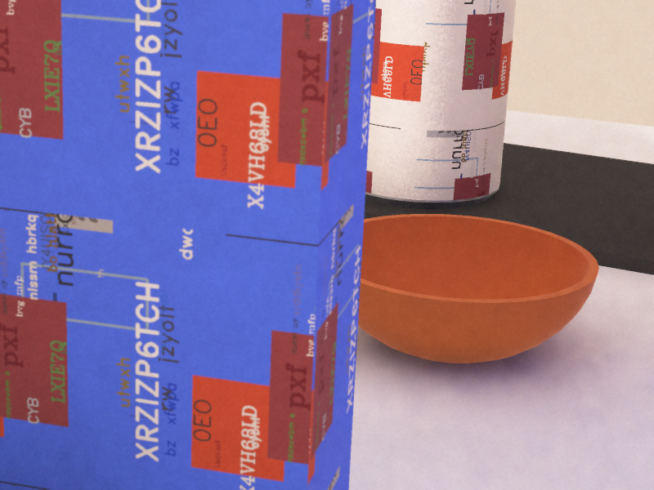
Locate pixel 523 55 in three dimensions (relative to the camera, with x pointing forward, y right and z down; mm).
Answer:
(2799, 423, -407)

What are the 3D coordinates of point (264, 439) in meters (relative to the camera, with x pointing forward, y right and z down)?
(0.227, -0.011, 0.034)

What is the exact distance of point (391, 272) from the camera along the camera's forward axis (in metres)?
0.457

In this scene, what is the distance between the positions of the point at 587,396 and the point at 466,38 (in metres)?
0.196

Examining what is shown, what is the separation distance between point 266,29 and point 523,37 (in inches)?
104.29

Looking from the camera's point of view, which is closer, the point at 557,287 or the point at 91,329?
the point at 91,329

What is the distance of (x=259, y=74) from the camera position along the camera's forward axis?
208 mm

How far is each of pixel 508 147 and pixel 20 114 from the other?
48.3 centimetres

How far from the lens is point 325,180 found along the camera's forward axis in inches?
8.43

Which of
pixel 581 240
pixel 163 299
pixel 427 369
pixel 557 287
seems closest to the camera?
pixel 163 299

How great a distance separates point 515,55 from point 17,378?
264.2 centimetres

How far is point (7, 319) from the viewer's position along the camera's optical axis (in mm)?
233

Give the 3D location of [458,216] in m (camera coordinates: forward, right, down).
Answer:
(0.464, 0.047, -0.010)

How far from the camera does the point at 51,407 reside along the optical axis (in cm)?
23.6

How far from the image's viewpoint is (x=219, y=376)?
226mm

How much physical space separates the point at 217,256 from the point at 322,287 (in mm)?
19

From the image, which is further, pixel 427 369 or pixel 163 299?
pixel 427 369

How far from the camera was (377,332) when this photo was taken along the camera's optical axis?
403 millimetres

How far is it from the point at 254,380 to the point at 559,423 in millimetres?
172

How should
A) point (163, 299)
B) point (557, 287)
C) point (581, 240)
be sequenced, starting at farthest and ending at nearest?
point (581, 240), point (557, 287), point (163, 299)

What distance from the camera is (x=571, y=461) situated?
353mm

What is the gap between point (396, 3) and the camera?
53.4 cm
